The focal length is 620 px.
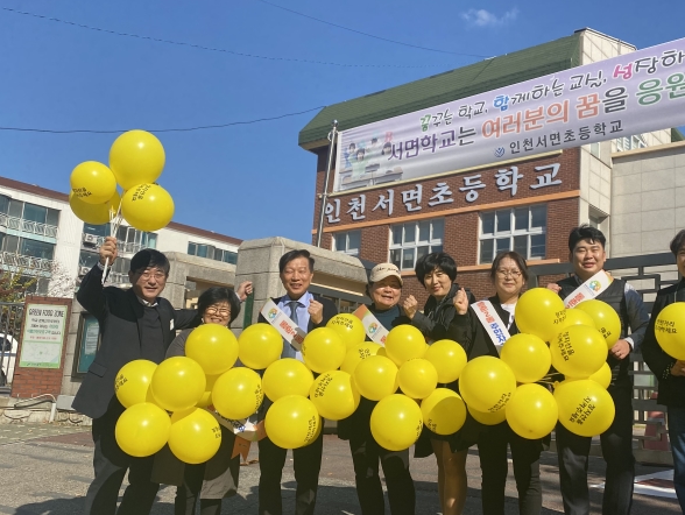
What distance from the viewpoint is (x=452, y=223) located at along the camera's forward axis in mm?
19821

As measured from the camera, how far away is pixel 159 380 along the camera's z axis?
9.59 feet

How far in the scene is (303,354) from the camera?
3.32 metres

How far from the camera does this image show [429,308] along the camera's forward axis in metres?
3.66

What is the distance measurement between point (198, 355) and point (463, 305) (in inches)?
55.1

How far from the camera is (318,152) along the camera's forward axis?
25.1 meters

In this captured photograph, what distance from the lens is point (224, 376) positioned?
3.13 metres

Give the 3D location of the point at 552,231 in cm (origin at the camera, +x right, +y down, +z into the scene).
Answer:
(608, -76, 1755)

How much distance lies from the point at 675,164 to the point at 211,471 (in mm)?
17612

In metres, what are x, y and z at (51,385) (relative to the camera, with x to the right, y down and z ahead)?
(-4.61, 2.04, 10.23)

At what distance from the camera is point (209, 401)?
10.5 ft

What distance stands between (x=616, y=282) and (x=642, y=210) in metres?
16.0

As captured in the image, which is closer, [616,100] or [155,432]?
[155,432]

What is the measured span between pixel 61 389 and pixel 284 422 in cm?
850

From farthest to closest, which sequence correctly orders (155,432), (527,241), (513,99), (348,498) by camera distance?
(527,241)
(513,99)
(348,498)
(155,432)

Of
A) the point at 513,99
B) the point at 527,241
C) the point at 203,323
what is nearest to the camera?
the point at 203,323

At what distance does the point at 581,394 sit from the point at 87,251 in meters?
43.9

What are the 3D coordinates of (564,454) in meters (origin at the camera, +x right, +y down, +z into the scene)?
(1.17, 1.04, 3.17)

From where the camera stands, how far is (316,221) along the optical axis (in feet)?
75.8

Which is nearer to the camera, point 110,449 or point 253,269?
point 110,449

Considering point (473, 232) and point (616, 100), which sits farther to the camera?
point (473, 232)

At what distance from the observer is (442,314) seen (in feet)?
11.4

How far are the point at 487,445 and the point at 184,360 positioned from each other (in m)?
1.61
